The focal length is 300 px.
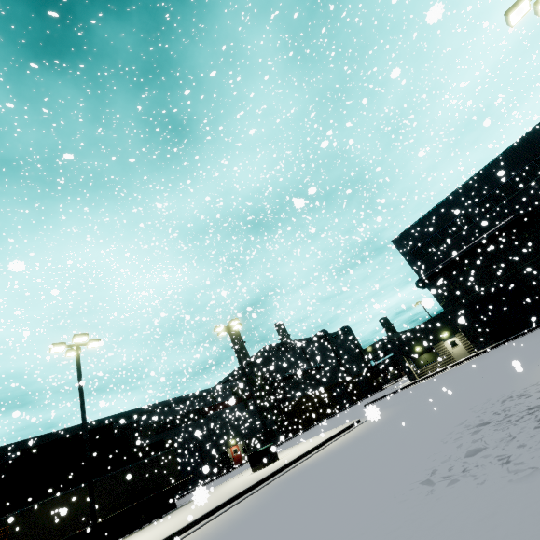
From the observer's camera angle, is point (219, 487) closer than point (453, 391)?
No

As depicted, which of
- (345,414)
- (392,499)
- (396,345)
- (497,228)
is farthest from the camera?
(345,414)

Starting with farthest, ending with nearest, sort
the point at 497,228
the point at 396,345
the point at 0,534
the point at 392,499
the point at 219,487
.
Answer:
the point at 396,345 → the point at 497,228 → the point at 219,487 → the point at 0,534 → the point at 392,499

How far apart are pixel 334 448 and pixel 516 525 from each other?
1338 centimetres

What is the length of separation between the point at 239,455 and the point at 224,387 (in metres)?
9.49

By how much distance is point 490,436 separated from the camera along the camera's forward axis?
6.02m

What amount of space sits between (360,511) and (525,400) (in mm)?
4947

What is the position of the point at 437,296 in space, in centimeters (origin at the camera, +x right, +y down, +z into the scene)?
(1876, 284, 3390)

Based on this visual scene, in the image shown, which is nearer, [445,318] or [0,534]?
[0,534]

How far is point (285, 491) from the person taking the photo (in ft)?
33.4

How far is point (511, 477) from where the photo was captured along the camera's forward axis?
13.3ft

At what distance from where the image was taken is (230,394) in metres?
48.1

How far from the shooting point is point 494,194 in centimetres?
3071

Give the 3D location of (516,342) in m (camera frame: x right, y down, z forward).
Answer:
(19.24, 5.63, 23.91)

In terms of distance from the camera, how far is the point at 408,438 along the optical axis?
924 cm

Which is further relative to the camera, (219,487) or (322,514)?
(219,487)

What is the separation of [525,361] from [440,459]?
10034 millimetres

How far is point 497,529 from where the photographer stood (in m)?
3.18

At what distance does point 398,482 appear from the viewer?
5918 mm

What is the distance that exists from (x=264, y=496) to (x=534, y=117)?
62.5 feet

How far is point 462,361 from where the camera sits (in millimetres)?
30172

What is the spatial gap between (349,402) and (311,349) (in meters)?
13.1

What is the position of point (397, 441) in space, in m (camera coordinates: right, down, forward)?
(3.97, 5.32, 9.55)
